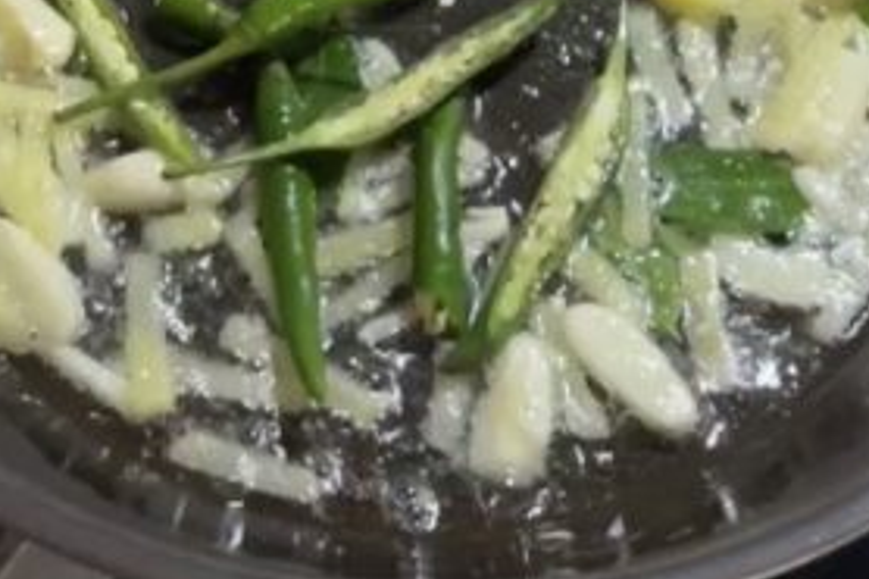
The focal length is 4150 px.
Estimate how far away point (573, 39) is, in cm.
81.7
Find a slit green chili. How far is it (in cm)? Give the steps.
Position in the image: (404, 89)
Edge pixels: (192, 170), (561, 1)
Size in the image = √((561 - 192)² + (170 - 1)²) = 406 px
Actual size ≈ 7.6 cm
Distance from the camera = focal length × actual size / size in the image = 4150 × 7.6 / 406 = 77.7 cm
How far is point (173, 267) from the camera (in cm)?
78.1
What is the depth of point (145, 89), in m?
0.78
